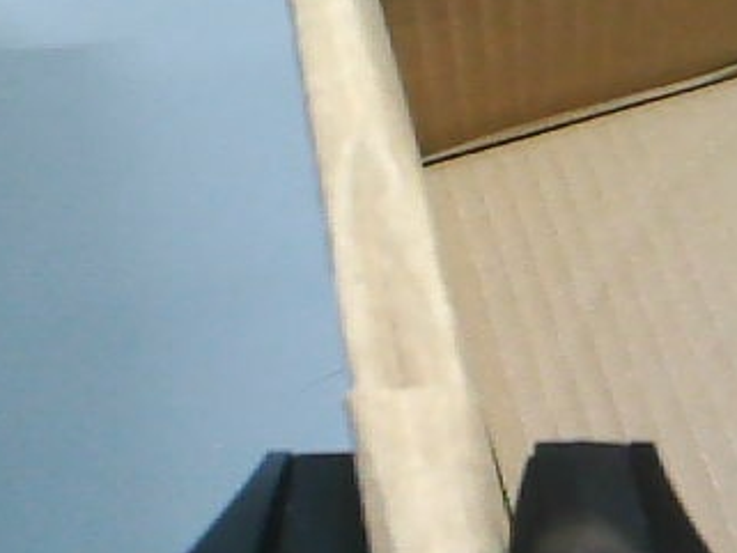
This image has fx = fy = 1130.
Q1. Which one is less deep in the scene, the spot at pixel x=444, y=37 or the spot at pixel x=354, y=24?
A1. The spot at pixel x=354, y=24

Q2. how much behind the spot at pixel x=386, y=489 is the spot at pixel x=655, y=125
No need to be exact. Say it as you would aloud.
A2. Two hundred twenty-six millimetres

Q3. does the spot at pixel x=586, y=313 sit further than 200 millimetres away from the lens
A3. Yes

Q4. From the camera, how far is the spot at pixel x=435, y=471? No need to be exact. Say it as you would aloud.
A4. Ninety-six millimetres

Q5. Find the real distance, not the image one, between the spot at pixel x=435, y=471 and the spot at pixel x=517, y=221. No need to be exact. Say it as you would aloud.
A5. Two hundred thirty-five millimetres

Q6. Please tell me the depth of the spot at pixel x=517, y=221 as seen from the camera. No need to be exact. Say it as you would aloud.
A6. Three hundred twenty-six millimetres

